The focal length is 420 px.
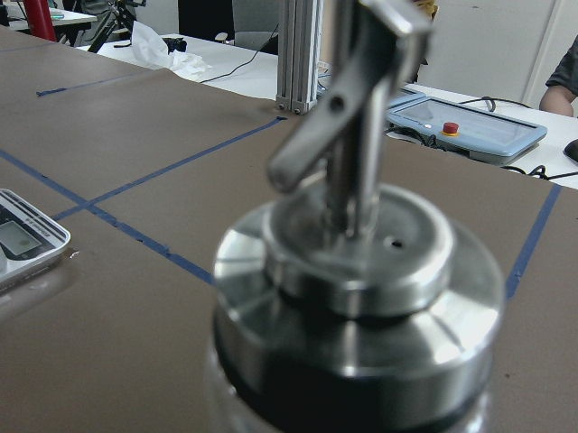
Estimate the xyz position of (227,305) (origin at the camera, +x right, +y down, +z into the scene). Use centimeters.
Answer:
(-2.1, 3.0, 13.8)

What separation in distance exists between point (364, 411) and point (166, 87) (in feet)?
2.64

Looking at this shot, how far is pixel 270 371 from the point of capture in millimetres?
129

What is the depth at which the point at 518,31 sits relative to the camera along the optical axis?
205.4 centimetres

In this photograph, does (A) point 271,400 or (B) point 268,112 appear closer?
(A) point 271,400

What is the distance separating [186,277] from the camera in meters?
0.36

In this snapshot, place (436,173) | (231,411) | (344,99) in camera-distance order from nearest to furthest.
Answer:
(344,99), (231,411), (436,173)

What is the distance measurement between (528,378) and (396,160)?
348 millimetres

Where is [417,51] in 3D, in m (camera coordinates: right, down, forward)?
(0.035, -0.045, 0.115)

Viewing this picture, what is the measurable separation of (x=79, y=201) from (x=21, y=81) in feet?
1.74

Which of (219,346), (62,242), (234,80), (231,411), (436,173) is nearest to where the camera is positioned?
(219,346)

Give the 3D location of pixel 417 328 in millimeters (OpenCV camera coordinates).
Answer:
(40, 35, 129)

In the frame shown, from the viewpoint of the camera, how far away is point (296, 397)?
0.421 feet

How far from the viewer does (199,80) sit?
1.22m

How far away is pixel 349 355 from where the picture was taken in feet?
0.41

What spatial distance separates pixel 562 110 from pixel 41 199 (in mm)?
1510

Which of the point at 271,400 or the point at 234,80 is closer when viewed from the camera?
the point at 271,400

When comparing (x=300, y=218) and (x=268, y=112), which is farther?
(x=268, y=112)

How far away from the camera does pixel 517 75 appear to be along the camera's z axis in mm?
2137

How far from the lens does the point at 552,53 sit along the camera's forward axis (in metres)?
2.02

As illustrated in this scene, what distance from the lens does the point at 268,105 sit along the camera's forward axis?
73.9 centimetres

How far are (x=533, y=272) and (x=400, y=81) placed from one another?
1.109 feet

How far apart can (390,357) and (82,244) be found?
348 mm
